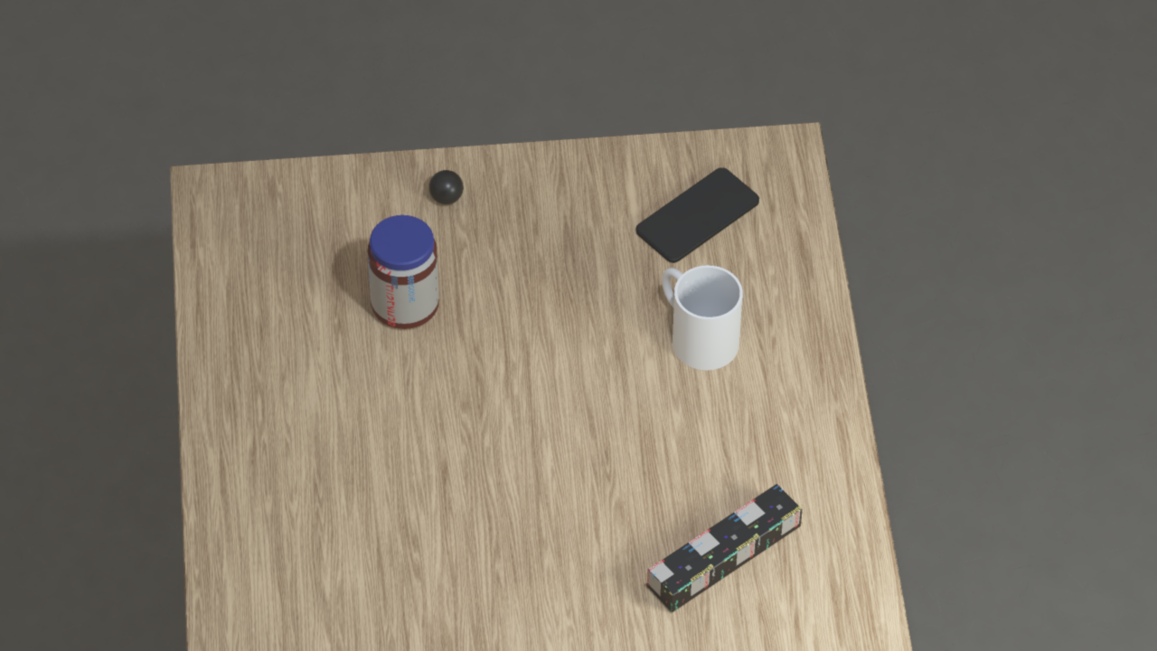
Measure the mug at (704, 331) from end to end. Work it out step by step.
Real span ≈ 12.2 cm
Endpoints: (701, 266), (707, 369)
Apparent span = sqrt((707 - 701)^2 + (369 - 266)^2) = 103 px
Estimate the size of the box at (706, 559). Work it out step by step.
Real span ≈ 19.7 cm
Endpoints: (654, 594), (793, 501)
Apparent span = sqrt((793 - 654)^2 + (594 - 501)^2) = 167 px
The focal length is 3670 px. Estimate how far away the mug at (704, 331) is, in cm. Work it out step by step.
Depth = focal length * real span / apparent span = 3670 * 12.2 / 103 = 434.7 cm
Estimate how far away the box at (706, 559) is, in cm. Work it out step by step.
Depth = focal length * real span / apparent span = 3670 * 19.7 / 167 = 432.9 cm
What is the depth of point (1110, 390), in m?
5.184
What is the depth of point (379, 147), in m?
5.446
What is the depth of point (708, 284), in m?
4.345
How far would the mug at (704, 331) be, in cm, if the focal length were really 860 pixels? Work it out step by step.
Depth = focal length * real span / apparent span = 860 * 12.2 / 103 = 101.9 cm
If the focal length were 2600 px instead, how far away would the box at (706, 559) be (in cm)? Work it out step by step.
Depth = focal length * real span / apparent span = 2600 * 19.7 / 167 = 306.7 cm
